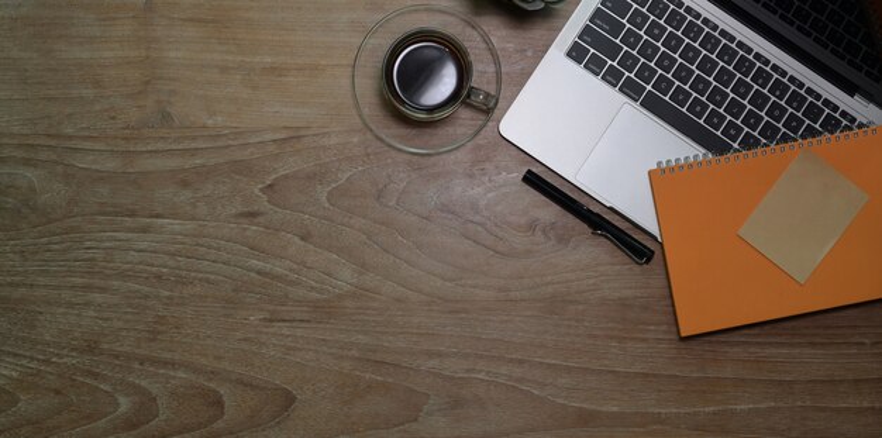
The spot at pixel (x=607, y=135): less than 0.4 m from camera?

no

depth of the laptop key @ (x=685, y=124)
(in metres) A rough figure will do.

approximately 0.94 m

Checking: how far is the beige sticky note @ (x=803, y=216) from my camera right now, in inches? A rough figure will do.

approximately 37 in

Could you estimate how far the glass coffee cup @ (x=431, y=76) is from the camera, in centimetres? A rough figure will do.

approximately 94 cm

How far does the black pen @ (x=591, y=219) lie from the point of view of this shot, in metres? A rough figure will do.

approximately 0.93 m

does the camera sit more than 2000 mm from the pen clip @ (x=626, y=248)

no

